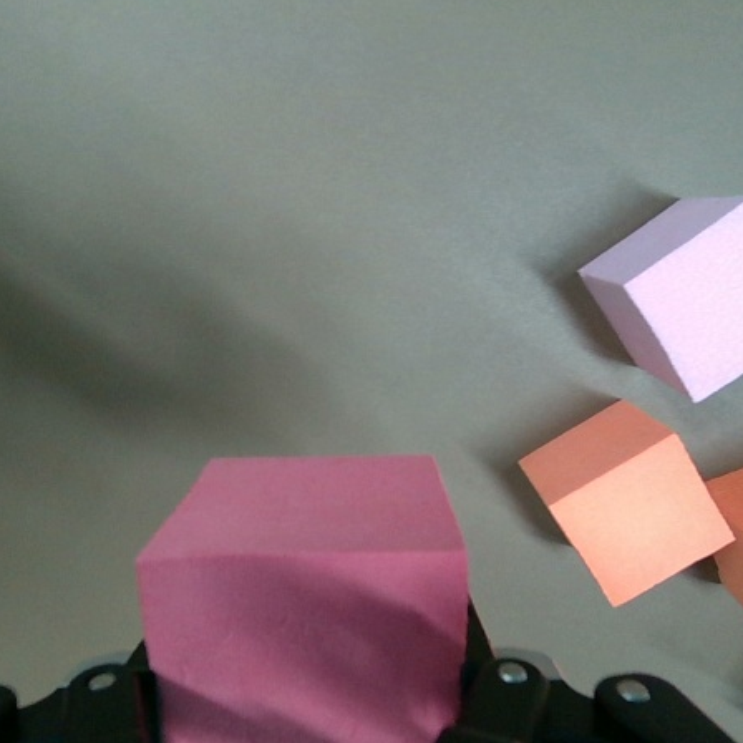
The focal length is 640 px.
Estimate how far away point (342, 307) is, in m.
0.314
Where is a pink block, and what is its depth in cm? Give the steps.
Position in the image: (304, 579)
Edges: (143, 612), (466, 612)
Span in pixels = 466 - 143 = 323 px
Real span ≈ 5.7 cm
Depth = focal length · real span / span in pixels = 640 · 5.7 / 323 = 11.3 cm
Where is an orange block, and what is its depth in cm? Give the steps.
Position in the image: (617, 480)
Edges: (583, 424), (671, 574)
Span in pixels = √((671 - 583)² + (574 - 424)²) = 174 px
Real span ≈ 7.7 cm
Depth = focal length · real span / span in pixels = 640 · 7.7 / 174 = 28.3 cm
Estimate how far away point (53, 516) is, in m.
0.341
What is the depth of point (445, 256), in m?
0.308
